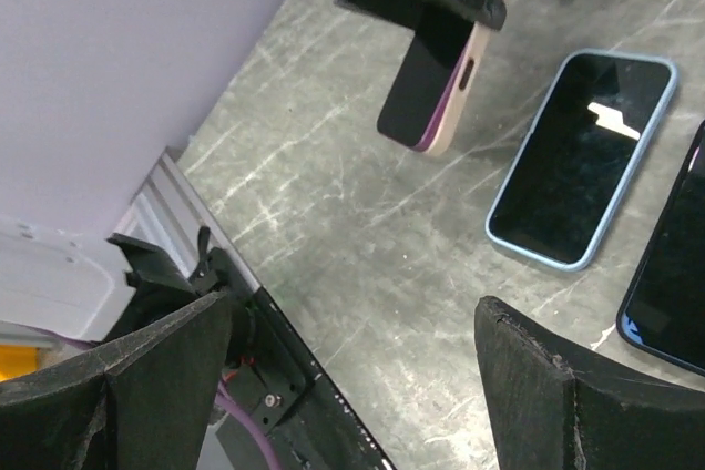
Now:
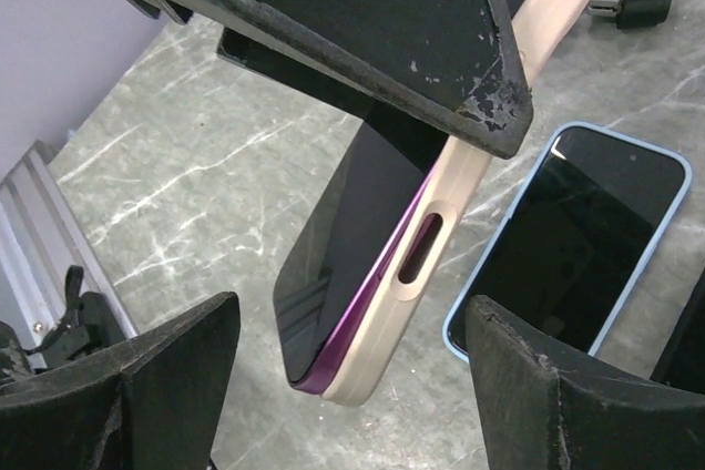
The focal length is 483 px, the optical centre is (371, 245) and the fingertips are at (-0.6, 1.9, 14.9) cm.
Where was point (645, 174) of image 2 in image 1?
[639, 80]
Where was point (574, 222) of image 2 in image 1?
[583, 127]
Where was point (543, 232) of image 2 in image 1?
[559, 139]
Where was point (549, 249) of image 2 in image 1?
[564, 151]
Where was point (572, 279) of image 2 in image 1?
[583, 169]
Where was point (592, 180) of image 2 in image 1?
[596, 93]
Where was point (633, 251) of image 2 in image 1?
[631, 140]
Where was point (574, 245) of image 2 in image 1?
[584, 144]
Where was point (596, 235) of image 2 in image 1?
[601, 133]
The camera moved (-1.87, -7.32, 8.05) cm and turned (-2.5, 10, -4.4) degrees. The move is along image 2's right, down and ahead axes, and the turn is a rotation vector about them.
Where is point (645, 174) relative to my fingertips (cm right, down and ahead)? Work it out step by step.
Match in image 1: (639, 80)
Lens distortion: small
Corrected for the turn = (639, 80) rotated by (2.5, -10, 4.4) degrees = (552, 87)
Shift in x = 552 - 645 = -93 px
Pixels from centre = 552 - 371 = 181 px
Depth = (focal length × move right - pixels from centre × move ahead) / shift = (483 × (-1.87) - 181 × 8.05) / (-93) = (-903.21 - 1457.05) / (-93) = -2360.26 / (-93) = 25.4 cm
Right of the camera ≈ 14.6 cm
Down from the camera ≈ -3.7 cm
From the fingertips = (right, down, depth) - fingertips = (14.6, -3.7, 25.4) - (-0.6, 1.9, 14.9) = (15.2, -5.6, 10.5) cm
Is that point where the fingertips would close? no
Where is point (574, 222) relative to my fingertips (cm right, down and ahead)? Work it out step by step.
Match in image 1: (583, 127)
Lens distortion: small
Corrected for the turn = (583, 127) rotated by (2.5, -10, 4.4) degrees = (499, 125)
Shift in y = 125 - 222 = -97 px
Pixels from centre = 125 - 245 = -120 px
Depth = (focal length × move down - pixels from centre × move ahead) / shift = (483 × (-7.32) - (-120) × 8.05) / (-97) = (-3535.56 - (-966)) / (-97) = -2569.56 / (-97) = 26.5 cm
Right of the camera = (x - centre x) × depth / focal length = (574 - 371) × 26.5 / 483 = 11.1 cm
Down from the camera = (y - centre y) × depth / focal length = (222 - 245) × 26.5 / 483 = -1.3 cm
From the fingertips = (right, down, depth) - fingertips = (11.1, -1.3, 26.5) - (-0.6, 1.9, 14.9) = (11.7, -3.2, 11.6) cm
Is that point where the fingertips would close? no
